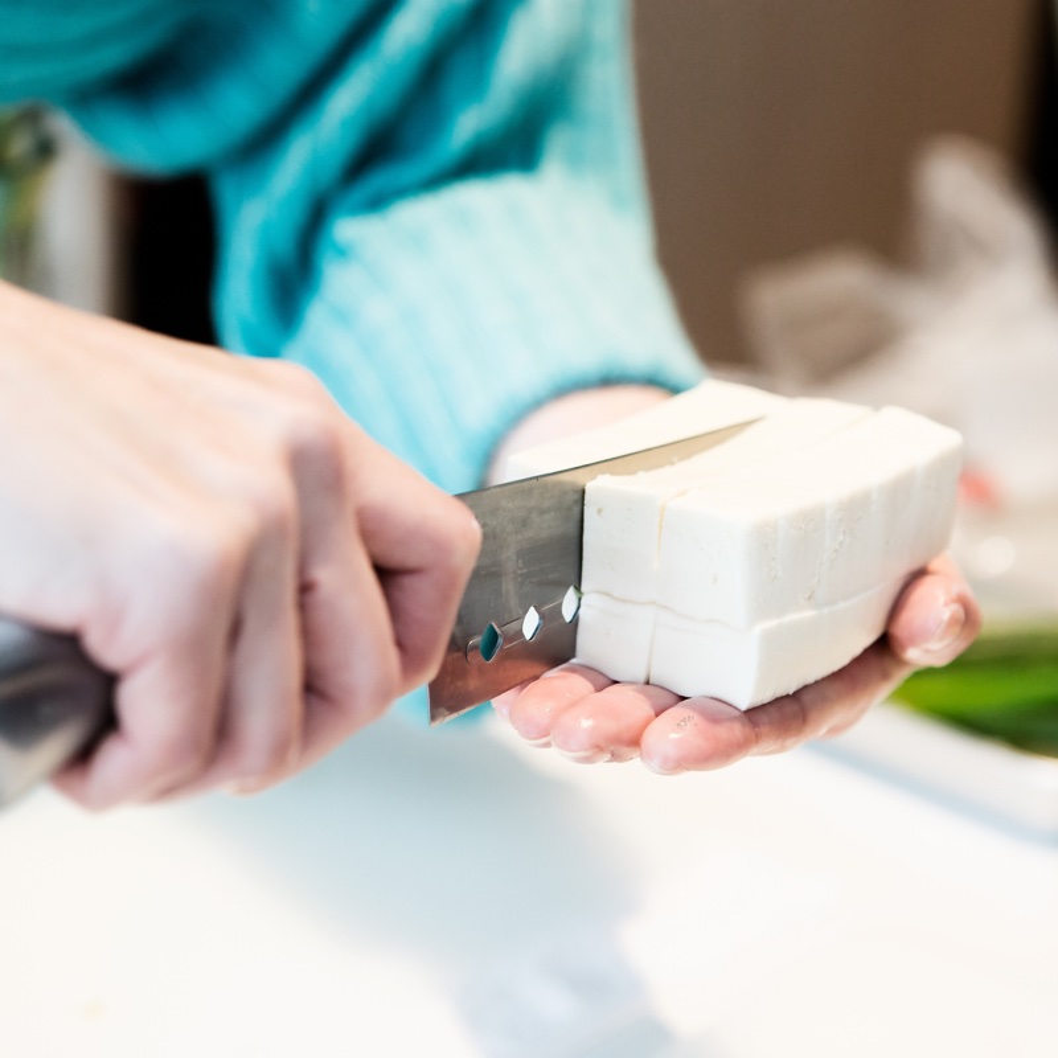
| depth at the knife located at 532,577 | 426 mm |
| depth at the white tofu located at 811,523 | 427 mm |
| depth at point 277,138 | 559 mm |
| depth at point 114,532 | 305 mm |
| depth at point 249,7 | 532 mm |
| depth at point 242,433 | 323 mm |
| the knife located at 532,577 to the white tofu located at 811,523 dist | 68 mm |
